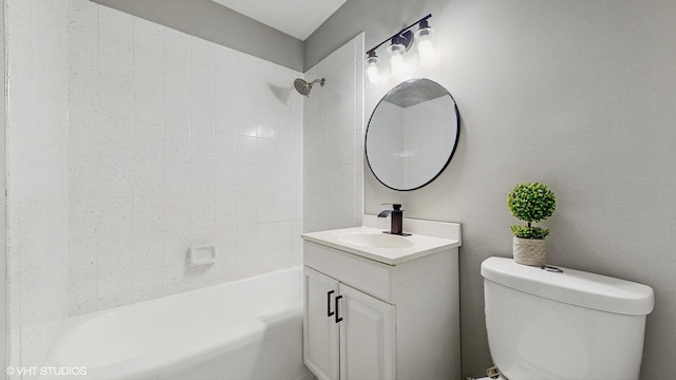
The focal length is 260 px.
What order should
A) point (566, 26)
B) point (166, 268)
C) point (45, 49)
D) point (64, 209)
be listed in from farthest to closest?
point (166, 268) > point (64, 209) > point (45, 49) > point (566, 26)

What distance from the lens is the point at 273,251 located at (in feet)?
6.97

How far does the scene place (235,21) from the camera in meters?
1.94

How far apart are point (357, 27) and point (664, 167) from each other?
1.68 m

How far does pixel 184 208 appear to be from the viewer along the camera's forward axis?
1729 millimetres

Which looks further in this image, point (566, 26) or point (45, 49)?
point (45, 49)

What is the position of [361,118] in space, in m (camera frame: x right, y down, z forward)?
(0.16, -0.48, 1.74)

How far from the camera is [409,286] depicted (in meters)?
0.99

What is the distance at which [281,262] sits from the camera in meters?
2.17

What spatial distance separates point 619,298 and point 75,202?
2.28 m

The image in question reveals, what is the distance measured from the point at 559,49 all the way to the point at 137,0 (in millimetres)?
2216

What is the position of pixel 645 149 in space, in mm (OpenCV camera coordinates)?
(929, -123, 779)

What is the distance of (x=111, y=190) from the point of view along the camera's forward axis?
1491mm

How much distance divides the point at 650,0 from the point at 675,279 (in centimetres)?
83

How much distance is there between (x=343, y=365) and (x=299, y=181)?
1481mm

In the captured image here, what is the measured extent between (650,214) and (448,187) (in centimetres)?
64

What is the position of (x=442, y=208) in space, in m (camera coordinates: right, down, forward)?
(0.53, 0.09, 1.31)

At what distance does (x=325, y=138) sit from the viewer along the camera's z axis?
205 cm

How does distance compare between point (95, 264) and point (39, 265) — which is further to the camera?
point (95, 264)

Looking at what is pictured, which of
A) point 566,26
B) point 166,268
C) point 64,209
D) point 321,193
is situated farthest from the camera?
point 321,193

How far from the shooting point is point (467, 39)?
3.95ft

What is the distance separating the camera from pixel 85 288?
1418 mm

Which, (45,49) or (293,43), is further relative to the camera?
(293,43)
